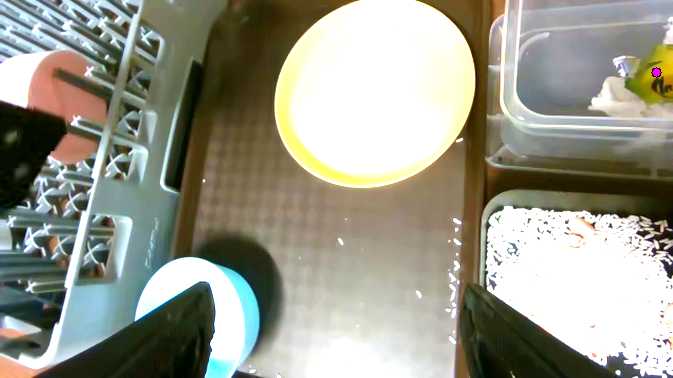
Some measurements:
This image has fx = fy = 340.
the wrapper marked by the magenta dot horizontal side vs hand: Right
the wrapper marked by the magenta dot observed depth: 22 cm
